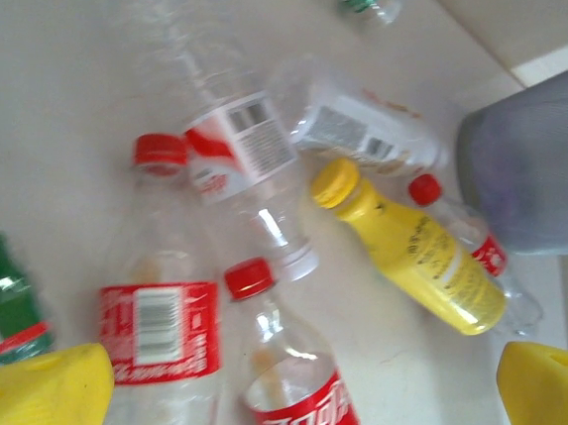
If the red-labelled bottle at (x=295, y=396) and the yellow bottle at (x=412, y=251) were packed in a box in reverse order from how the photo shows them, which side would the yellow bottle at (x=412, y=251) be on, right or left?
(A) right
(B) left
B
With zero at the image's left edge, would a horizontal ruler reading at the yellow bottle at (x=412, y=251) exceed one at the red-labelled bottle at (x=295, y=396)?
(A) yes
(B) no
A
